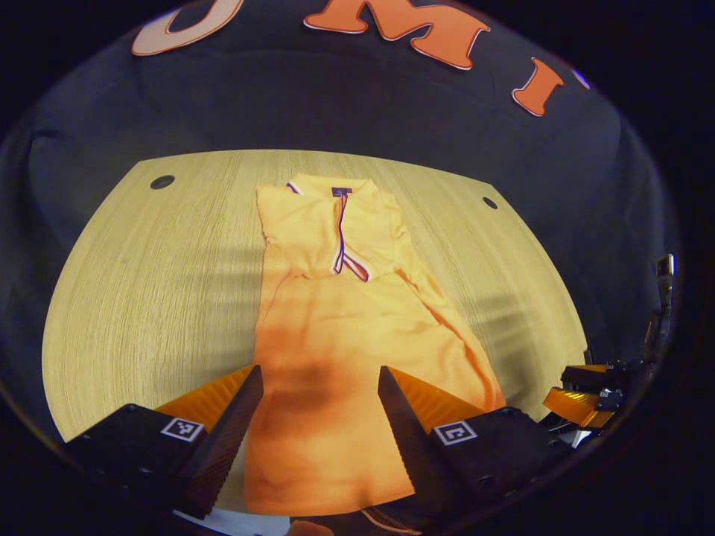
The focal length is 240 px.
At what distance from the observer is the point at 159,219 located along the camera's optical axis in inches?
11.30

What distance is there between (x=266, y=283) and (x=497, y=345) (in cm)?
35.2

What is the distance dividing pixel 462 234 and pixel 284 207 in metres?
0.348

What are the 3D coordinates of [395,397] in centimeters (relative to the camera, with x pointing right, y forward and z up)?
(2.4, 11.5, -8.2)

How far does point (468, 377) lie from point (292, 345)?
0.231 meters

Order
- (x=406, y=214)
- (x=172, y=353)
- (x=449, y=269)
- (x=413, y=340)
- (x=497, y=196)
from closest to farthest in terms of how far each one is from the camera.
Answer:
(x=172, y=353)
(x=413, y=340)
(x=449, y=269)
(x=406, y=214)
(x=497, y=196)

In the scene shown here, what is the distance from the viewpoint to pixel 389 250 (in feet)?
1.145

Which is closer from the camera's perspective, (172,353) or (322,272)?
(172,353)

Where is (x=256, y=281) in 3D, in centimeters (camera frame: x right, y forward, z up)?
(-12.5, 27.6, -1.8)

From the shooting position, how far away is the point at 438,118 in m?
0.447

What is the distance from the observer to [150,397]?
0.144m

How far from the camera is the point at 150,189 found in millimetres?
321

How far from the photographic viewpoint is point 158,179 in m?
0.344

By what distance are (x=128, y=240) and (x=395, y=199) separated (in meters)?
0.489

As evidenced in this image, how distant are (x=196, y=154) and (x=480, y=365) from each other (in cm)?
74.8

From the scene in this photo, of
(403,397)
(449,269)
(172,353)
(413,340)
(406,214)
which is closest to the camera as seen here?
(403,397)

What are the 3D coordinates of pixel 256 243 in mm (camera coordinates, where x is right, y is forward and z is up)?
(-141, 312, 41)

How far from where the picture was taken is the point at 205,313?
231mm

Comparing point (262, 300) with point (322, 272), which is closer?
point (262, 300)

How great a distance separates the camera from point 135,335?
177 millimetres

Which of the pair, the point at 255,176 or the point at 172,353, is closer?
the point at 172,353

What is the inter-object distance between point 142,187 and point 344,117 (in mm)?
484

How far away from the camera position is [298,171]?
1.489ft
